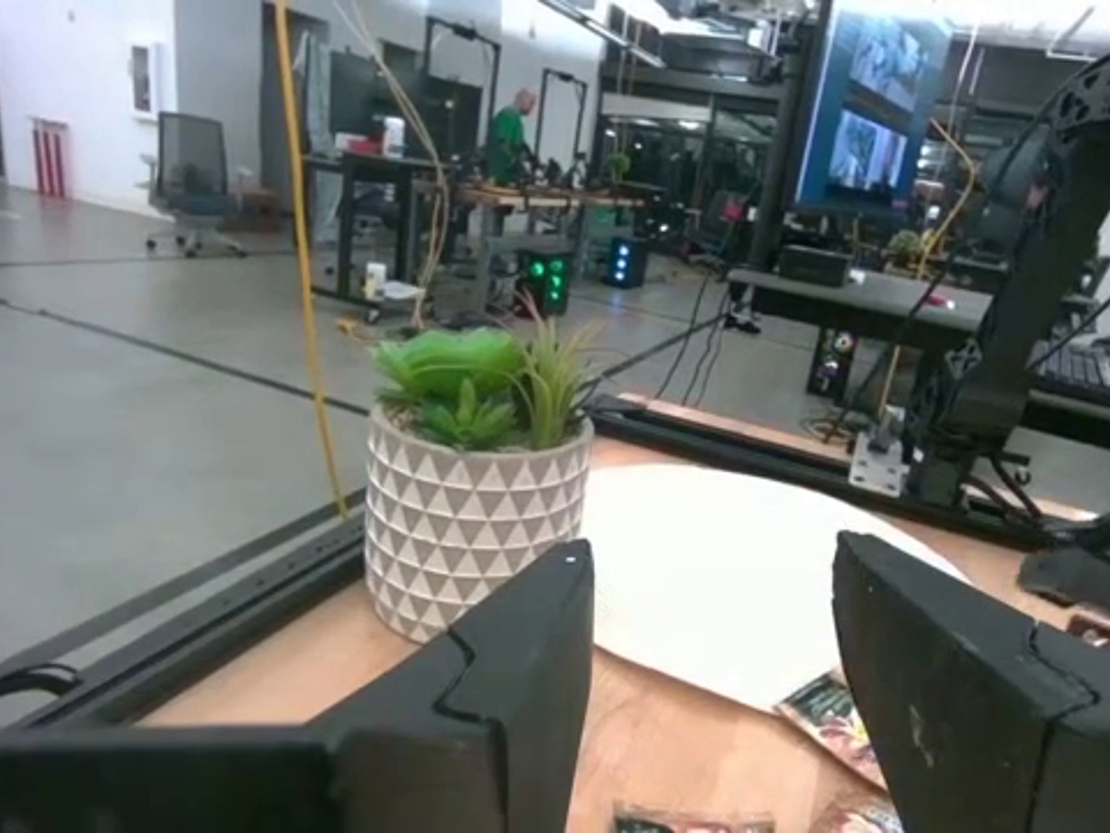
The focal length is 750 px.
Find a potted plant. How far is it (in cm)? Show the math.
Position in the image: (479, 426)
Edges: (368, 476), (586, 476)
Span in the image = 586 − 368 = 218 px
Physical span ≈ 11.9 cm
Distance from the camera = focal length × physical span ÷ span in the image = 750 × 11.9 ÷ 218 = 40.9 cm
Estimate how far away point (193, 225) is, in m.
5.47
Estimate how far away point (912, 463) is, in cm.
75.0
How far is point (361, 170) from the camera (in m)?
4.53
